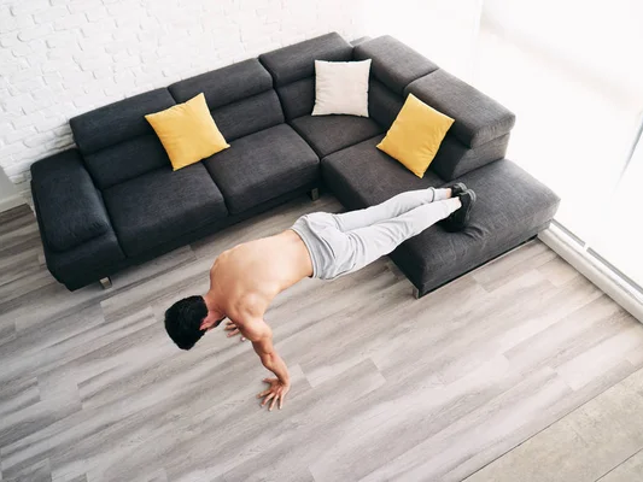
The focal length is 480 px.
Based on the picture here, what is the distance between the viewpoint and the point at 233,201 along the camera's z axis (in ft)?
11.0

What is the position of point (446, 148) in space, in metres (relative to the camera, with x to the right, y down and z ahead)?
(0.84, -0.62, 3.20)

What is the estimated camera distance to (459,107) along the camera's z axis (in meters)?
3.16

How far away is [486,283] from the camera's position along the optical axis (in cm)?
313

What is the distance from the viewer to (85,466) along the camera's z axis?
2.55 m

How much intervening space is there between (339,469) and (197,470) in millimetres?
746

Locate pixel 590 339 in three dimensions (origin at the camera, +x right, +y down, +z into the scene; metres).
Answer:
(1.57, 0.57, 2.82)

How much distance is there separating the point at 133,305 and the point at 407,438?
197 centimetres

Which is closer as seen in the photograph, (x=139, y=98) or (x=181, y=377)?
(x=181, y=377)

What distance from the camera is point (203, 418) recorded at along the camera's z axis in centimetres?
268

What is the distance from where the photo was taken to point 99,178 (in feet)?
11.2

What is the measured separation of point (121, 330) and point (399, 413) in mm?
1844

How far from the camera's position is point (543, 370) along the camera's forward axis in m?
2.71

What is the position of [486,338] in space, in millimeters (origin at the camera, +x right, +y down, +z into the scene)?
(987, 580, 2869)

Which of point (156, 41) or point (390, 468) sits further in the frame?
point (156, 41)

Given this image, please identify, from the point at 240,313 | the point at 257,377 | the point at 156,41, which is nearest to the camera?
the point at 240,313

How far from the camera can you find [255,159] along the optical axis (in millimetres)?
3512

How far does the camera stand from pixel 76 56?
10.8 feet

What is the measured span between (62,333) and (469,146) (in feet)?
9.64

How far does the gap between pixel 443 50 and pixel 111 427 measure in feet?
12.3

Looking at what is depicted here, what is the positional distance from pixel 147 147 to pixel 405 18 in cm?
255

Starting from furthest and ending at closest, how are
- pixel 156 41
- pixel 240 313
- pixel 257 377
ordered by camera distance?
pixel 156 41, pixel 257 377, pixel 240 313

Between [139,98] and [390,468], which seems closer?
[390,468]
